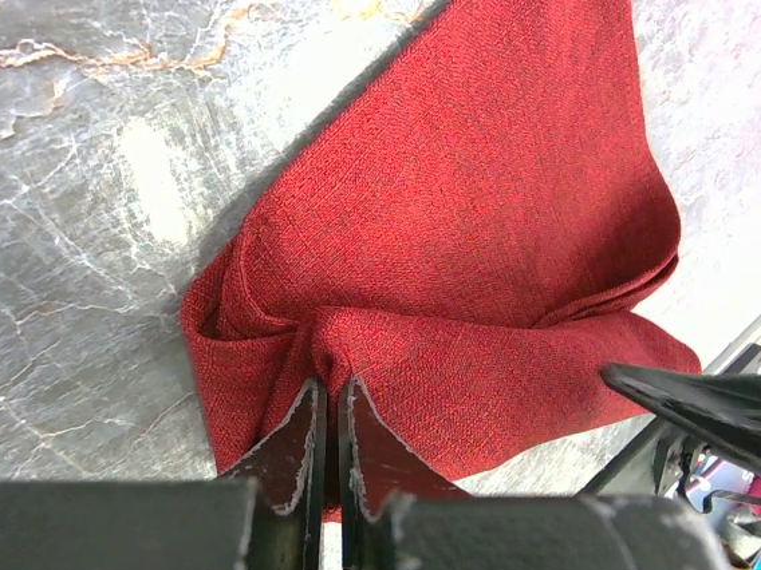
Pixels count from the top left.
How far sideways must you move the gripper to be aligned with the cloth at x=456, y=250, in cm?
Roughly 4.4 centimetres right for the cloth at x=456, y=250.

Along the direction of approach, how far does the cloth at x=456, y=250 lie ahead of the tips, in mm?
Roughly 59 millimetres.

